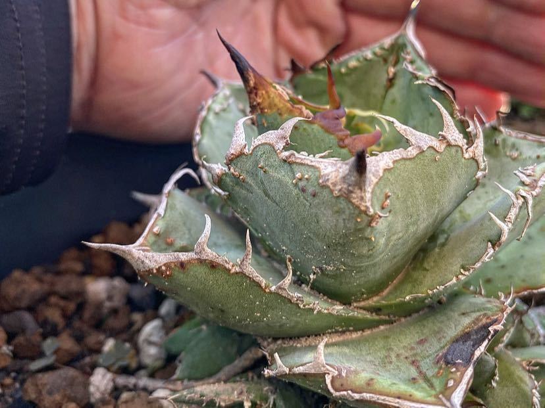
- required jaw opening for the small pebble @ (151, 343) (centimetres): 0.8
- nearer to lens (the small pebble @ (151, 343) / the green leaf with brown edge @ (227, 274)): green leaf with brown edge
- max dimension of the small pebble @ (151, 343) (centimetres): 1.6
